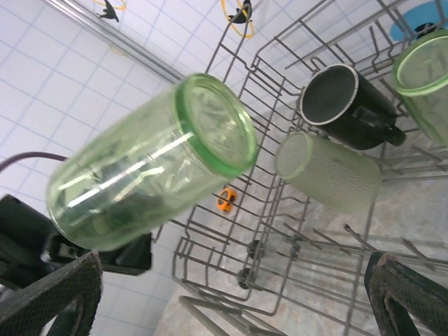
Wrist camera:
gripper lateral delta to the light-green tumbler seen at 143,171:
left 49 millimetres
